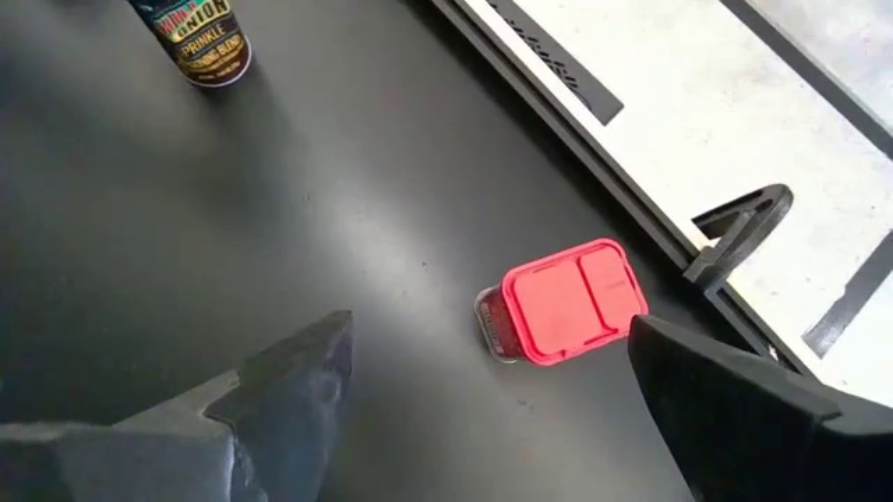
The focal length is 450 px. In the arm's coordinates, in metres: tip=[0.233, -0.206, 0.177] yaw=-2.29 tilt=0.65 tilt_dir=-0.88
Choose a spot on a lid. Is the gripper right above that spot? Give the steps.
Lid: pixel (575, 300)
Spot straight below the gripper: (434, 362)
Error right in the picture ≈ 0.059 m
Error up in the picture ≈ 0.025 m
Picture right, in the arm's axes = (cos(yaw), sin(yaw)) = (cos(-2.29), sin(-2.29)) = (-0.659, -0.752)
Picture up, in the arm's axes = (-sin(yaw), cos(yaw)) = (0.752, -0.659)
Move = error right × picture right + error up × picture up = 0.059 × (-0.659, -0.752) + 0.025 × (0.752, -0.659) = (-0.020, -0.061) m
New position = tip + move = (0.233, -0.206) + (-0.020, -0.061) = (0.213, -0.267) m
Length of the move = √((-0.020)² + (-0.061)²) = 0.064 m
Lined up (within 0.02 m)? 0.064 ≥ 0.02, so no
